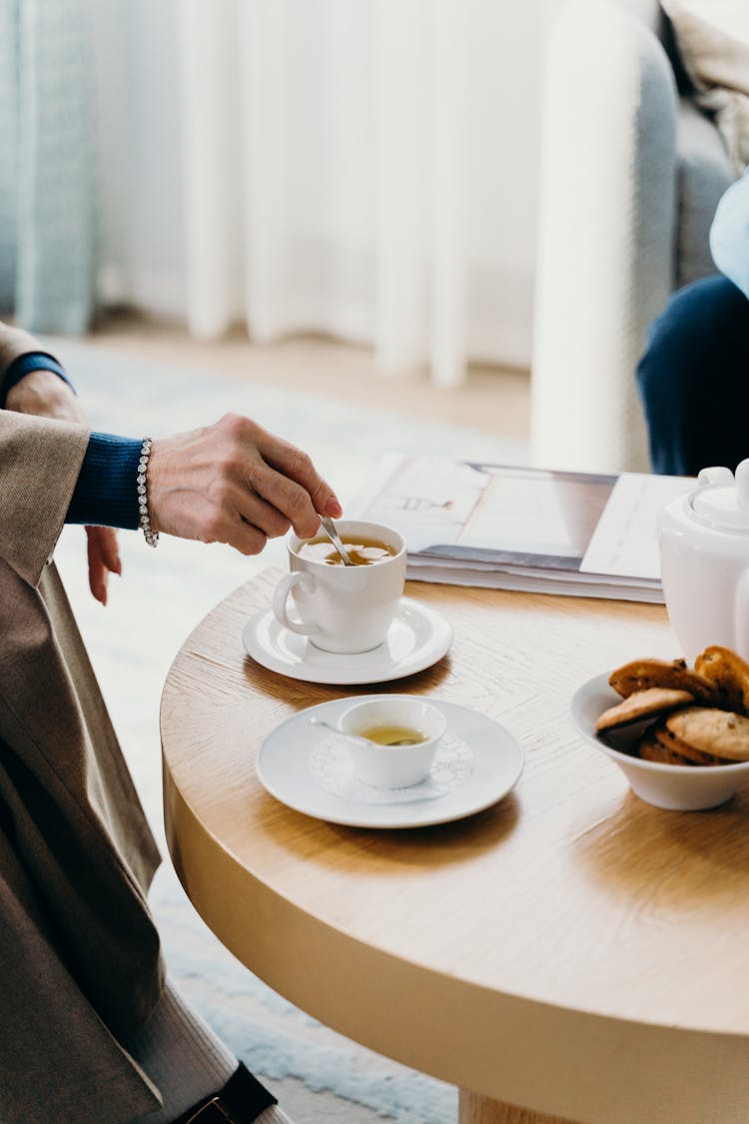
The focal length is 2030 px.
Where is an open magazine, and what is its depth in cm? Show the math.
Location: (522, 524)
Edges: (354, 504), (657, 541)
Size in the image = √((657 − 354)² + (541 − 504)²) = 305 px
Real size ≈ 26.6 cm
Distance from the camera = focal length × real size / size in the image = 2030 × 26.6 / 305 = 177.0 cm
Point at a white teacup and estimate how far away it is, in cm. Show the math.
Location: (343, 591)
Edges: (289, 628), (404, 549)
Size in the image = √((404 − 289)² + (628 − 549)²) = 140 px
Real size ≈ 10.7 cm
Distance from the camera = focal length × real size / size in the image = 2030 × 10.7 / 140 = 155.2 cm
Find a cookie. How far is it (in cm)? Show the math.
Location: (660, 677)
Edges: (611, 673), (713, 684)
Size in the image = √((713 − 611)² + (684 − 673)²) = 103 px
Real size ≈ 6.8 cm
Distance from the camera = focal length × real size / size in the image = 2030 × 6.8 / 103 = 134.0 cm
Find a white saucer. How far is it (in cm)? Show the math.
Location: (363, 805)
Edges: (258, 771), (520, 771)
Size in the image = 520 − 258 = 262 px
Real size ≈ 17.8 cm
Distance from the camera = focal length × real size / size in the image = 2030 × 17.8 / 262 = 137.9 cm
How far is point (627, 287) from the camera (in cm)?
248.7
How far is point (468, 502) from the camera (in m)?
1.81
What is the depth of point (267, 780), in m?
1.37
